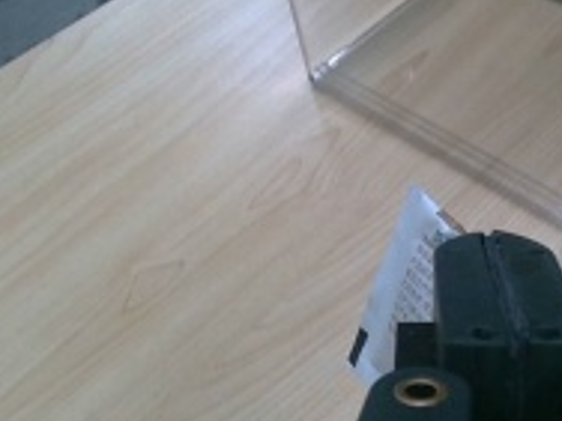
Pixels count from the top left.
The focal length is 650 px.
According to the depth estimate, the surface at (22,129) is 37.2 cm from the camera.
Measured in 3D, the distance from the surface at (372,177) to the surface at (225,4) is 16.7 cm.
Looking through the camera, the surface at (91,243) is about 31.4 cm away.
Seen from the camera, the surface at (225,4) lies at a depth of 41.0 cm.
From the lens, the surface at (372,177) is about 30.4 cm away.
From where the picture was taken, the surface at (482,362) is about 7.7 cm away.
